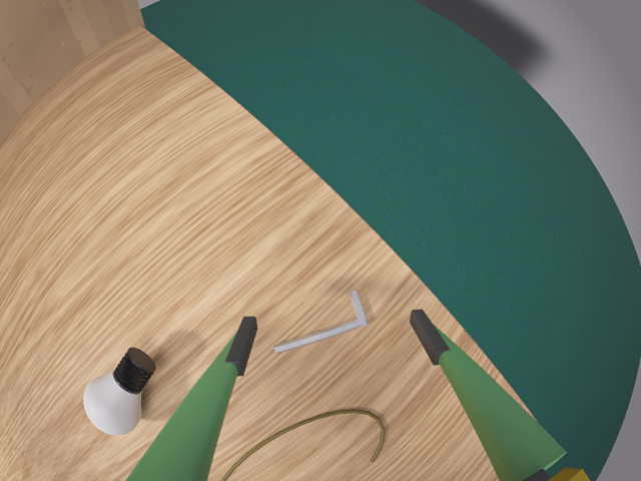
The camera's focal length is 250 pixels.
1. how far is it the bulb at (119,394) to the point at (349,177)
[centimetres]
Around 124.2 cm
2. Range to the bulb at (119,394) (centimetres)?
Around 11.2 cm
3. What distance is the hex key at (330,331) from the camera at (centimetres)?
Around 17.9 cm
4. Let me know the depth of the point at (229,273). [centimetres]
Around 18.9 cm
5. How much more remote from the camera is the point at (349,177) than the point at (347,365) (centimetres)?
Around 106.7 cm
